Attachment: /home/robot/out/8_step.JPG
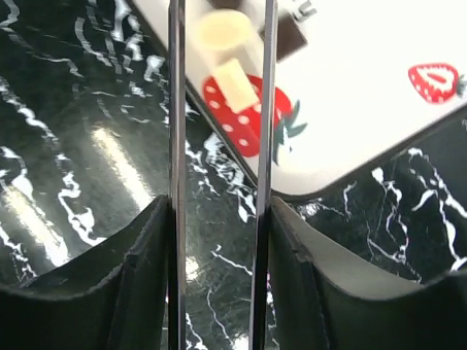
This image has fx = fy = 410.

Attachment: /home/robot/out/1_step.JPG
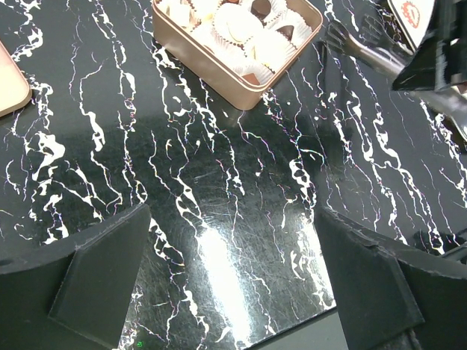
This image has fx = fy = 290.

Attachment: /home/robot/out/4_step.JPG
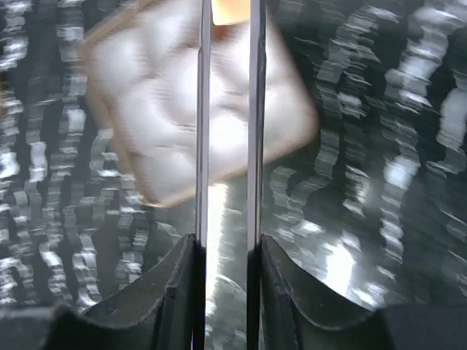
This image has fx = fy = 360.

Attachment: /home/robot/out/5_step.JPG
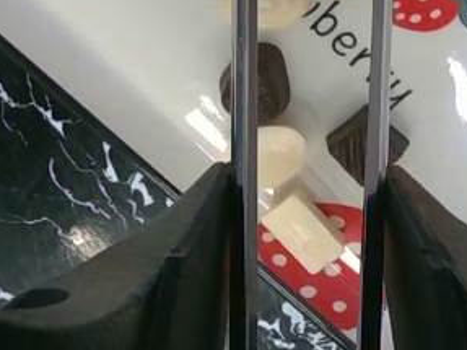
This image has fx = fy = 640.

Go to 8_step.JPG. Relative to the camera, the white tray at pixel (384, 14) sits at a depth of 288 millimetres.
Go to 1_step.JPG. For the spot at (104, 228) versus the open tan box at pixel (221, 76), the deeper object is the open tan box at pixel (221, 76).
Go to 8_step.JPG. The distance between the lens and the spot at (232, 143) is 312 millimetres.
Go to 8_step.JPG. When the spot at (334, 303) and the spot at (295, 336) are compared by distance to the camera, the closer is the spot at (334, 303).
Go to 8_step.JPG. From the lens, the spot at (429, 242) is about 356 millimetres away.
